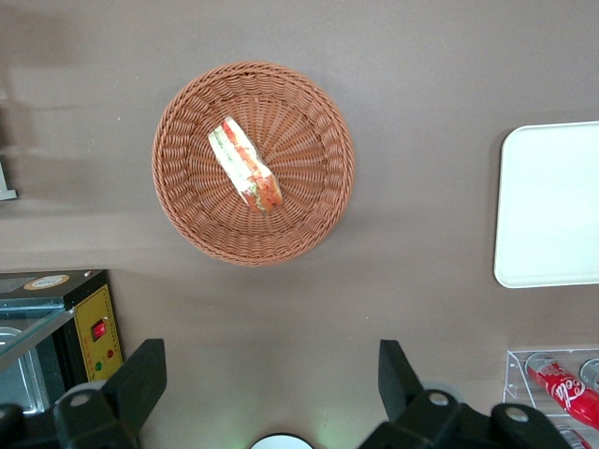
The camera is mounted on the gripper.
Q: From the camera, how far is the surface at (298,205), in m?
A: About 0.580 m.
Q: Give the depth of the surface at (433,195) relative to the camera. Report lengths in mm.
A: About 584 mm.
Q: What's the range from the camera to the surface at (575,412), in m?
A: About 0.537 m.
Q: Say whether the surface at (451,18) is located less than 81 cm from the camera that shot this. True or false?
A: True.
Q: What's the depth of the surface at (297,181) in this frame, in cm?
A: About 57.3 cm.
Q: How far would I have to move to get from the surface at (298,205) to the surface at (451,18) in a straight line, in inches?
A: About 13.9 in.
